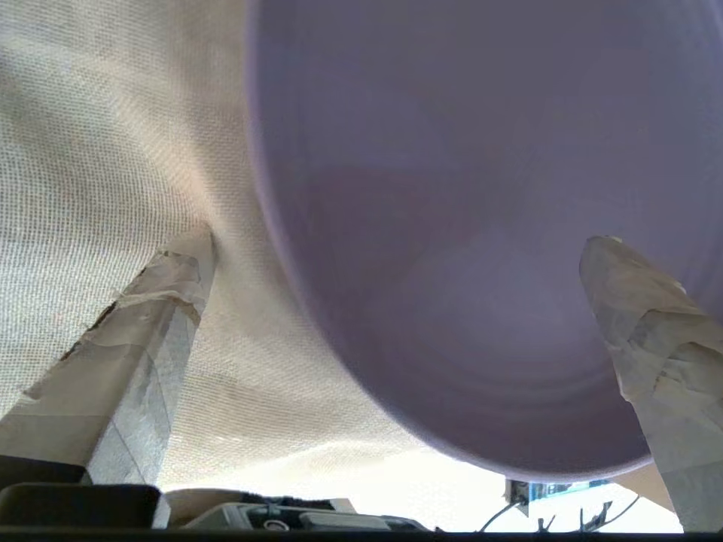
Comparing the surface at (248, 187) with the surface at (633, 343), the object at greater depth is the surface at (248, 187).
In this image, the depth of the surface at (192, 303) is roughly 4.1 in.
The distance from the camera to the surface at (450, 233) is 5.4 in.
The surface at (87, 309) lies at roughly 4.8 in from the camera.
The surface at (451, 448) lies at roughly 4.6 in from the camera.
